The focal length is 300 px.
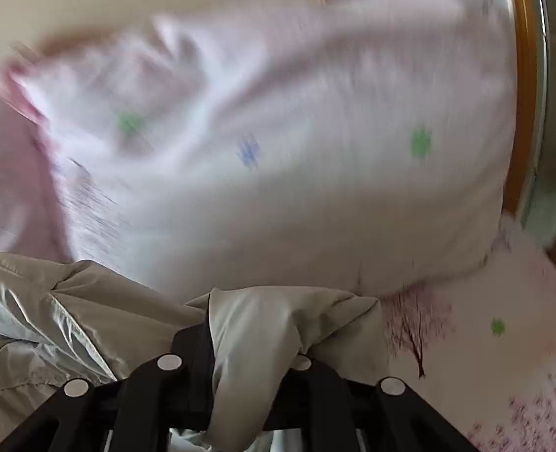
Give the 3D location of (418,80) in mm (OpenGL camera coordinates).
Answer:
(128, 127, -229)

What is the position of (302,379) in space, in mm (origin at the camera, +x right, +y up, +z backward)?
(8, -42, -78)

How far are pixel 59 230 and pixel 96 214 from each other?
0.349ft

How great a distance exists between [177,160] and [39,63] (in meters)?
0.225

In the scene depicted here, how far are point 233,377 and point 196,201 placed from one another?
0.218m

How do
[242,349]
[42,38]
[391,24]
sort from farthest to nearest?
[42,38] > [391,24] > [242,349]

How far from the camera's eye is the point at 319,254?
0.964 feet

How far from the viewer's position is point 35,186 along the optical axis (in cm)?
31.0

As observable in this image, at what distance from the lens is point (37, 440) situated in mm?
41

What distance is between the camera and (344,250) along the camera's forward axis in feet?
0.965

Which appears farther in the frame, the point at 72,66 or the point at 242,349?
the point at 72,66

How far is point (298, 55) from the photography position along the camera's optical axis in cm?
21.2

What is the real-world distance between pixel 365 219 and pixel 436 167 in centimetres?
8.7

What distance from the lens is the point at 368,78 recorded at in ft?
0.739

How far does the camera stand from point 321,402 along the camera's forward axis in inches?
2.60

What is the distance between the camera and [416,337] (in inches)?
11.36

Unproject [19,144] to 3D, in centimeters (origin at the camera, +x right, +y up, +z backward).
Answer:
(-33.3, 11.1, -28.4)

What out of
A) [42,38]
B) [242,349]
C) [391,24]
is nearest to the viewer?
[242,349]

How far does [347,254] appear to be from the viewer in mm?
299

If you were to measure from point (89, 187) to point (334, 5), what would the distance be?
12.24 inches

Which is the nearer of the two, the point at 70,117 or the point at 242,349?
the point at 242,349

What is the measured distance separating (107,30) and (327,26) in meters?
0.273
